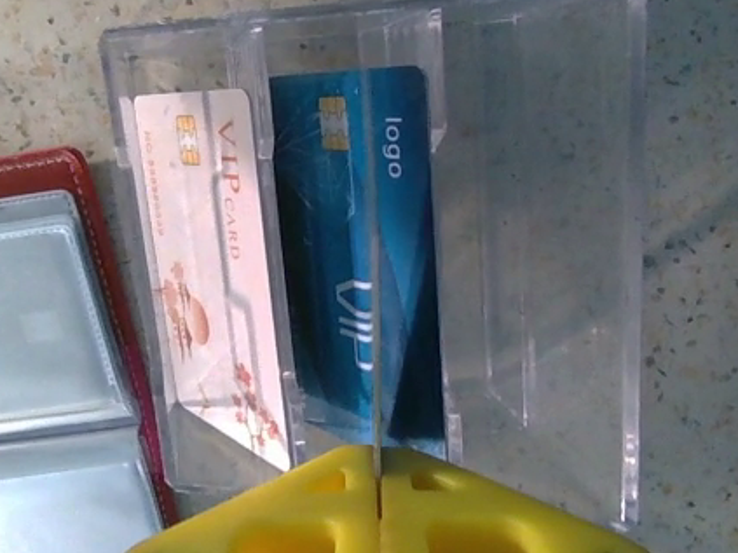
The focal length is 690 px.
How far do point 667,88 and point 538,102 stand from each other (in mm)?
33

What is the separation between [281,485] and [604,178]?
131 millimetres

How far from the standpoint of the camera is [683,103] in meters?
0.170

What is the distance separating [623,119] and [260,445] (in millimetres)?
121

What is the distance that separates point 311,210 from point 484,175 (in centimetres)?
5.3

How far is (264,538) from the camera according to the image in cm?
7.2

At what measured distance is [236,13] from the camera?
0.171 metres

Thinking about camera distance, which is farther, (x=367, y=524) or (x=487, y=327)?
(x=487, y=327)

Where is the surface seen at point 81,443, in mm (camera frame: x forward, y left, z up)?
(200, 83, -48)

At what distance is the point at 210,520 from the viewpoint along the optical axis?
0.071 meters

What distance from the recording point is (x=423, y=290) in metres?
0.133

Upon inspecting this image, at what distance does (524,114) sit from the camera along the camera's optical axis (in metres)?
0.173

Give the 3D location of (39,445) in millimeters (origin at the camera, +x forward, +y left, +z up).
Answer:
(201, 96, -49)

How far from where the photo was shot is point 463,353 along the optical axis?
0.193 metres

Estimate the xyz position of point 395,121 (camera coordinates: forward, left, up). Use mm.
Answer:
(125, -5, 29)

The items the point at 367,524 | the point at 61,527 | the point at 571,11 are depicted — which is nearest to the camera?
the point at 367,524

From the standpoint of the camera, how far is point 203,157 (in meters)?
0.151

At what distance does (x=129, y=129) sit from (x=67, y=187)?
0.075ft

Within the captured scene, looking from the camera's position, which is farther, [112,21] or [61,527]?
[61,527]

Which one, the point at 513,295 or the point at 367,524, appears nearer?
the point at 367,524

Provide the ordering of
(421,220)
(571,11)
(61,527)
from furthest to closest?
(61,527)
(571,11)
(421,220)

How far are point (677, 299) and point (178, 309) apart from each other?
13.4 centimetres

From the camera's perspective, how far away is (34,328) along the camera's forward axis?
190 millimetres
